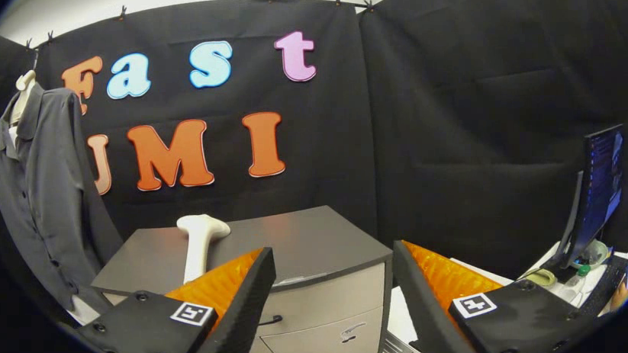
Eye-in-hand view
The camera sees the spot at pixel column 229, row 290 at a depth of 9 centimetres.
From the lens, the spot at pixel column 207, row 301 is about 8 centimetres away.
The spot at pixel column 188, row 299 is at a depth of 8 centimetres.
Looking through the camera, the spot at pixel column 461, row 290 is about 8 centimetres away.
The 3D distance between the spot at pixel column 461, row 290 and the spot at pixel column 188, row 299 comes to 11 centimetres.
